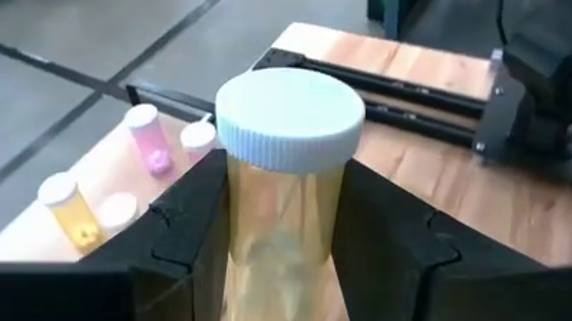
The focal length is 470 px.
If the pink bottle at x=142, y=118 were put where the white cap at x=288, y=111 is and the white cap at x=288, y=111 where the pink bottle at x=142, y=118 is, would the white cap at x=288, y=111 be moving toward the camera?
No
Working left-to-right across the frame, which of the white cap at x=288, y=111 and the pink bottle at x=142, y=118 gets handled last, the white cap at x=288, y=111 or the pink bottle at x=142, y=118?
The white cap
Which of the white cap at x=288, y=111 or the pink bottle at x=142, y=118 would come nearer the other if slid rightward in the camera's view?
The pink bottle
